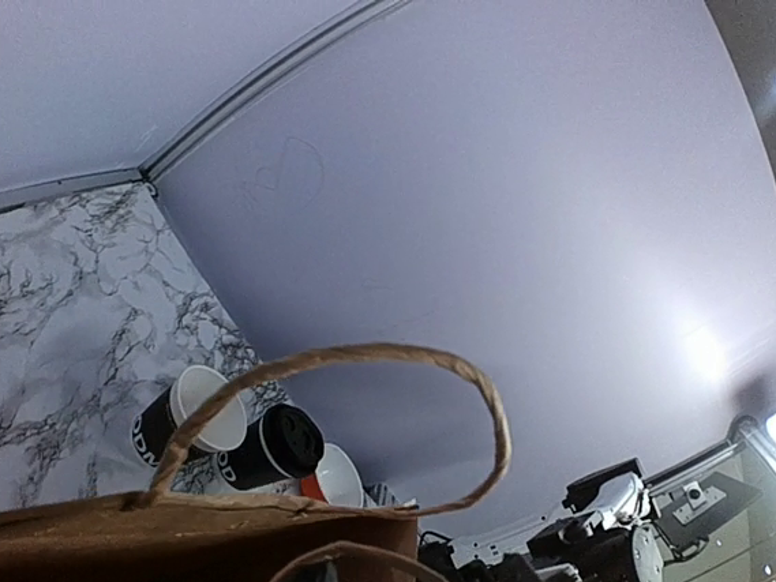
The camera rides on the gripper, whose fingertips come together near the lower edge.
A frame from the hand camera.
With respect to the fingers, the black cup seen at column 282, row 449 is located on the left.
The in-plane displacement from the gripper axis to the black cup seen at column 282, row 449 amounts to 0.142 metres left and 0.220 metres down.
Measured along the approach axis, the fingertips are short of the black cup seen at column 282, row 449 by 0.316 metres.
